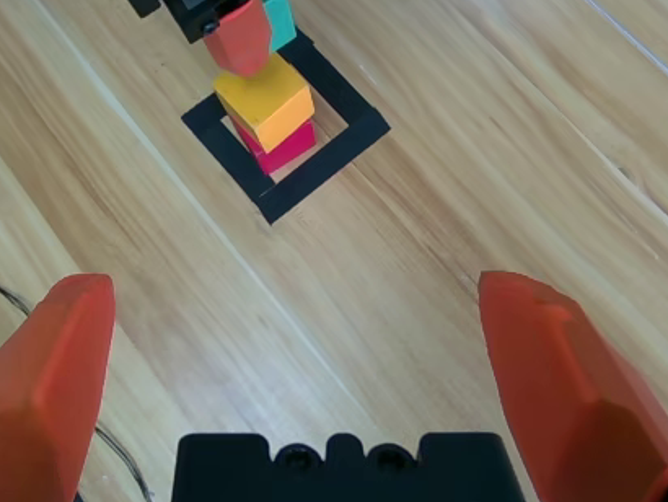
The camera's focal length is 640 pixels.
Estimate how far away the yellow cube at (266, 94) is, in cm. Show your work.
Actual size ≈ 4.3 cm
Opposite edges: (236, 122), (294, 70)
Size in the image = √((294 − 236)² + (122 − 70)²) = 78 px
Distance from the camera = focal length × actual size / size in the image = 640 × 4.3 / 78 = 35.3 cm
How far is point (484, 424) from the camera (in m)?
0.380
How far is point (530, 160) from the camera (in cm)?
40.5
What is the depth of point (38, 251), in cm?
44.4
